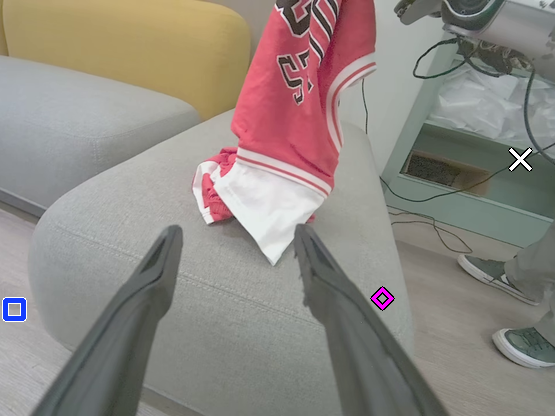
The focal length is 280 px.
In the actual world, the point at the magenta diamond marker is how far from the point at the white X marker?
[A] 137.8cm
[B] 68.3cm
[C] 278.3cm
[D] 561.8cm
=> [A]
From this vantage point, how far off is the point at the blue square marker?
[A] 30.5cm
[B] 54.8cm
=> [B]
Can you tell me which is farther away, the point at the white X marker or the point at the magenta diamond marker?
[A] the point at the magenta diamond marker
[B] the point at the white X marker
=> [B]
